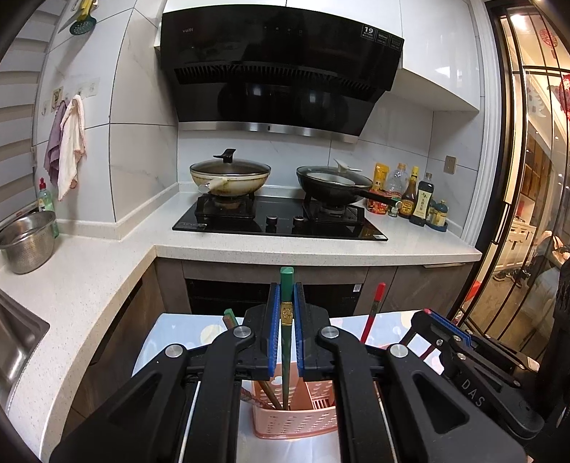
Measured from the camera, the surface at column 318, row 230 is 78.8 centimeters away.
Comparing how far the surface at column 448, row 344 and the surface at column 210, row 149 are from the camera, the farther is the surface at column 210, row 149.
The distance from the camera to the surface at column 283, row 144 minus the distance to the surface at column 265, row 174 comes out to 25.1 centimeters.
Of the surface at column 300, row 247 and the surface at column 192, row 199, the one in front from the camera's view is the surface at column 300, row 247.
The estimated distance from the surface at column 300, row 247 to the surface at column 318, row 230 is 15.5 centimeters.
